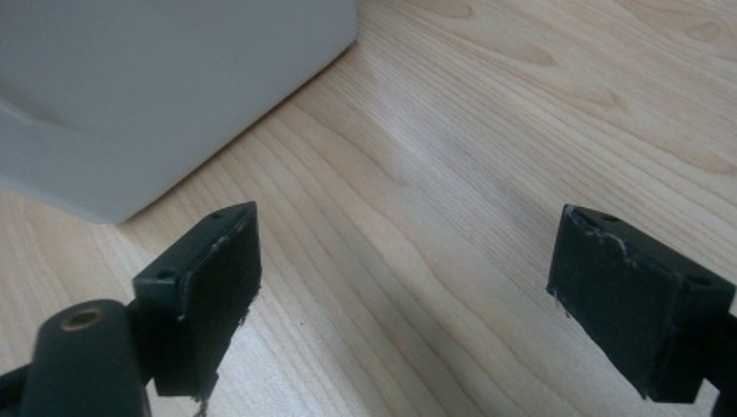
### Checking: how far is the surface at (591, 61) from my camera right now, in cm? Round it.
The distance from the camera to the surface at (591, 61) is 17 centimeters.

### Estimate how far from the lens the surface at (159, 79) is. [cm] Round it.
In camera coordinates, the surface at (159, 79) has a depth of 13 centimeters.

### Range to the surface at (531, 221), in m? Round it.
From where the picture was taken, the surface at (531, 221) is about 0.15 meters away.

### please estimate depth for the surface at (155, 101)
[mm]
Seen from the camera, the surface at (155, 101) lies at a depth of 135 millimeters.

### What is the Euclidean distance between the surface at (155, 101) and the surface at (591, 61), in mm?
Between the surface at (155, 101) and the surface at (591, 61), the distance is 188 millimeters.

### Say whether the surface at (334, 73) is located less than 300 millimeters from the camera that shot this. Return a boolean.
True

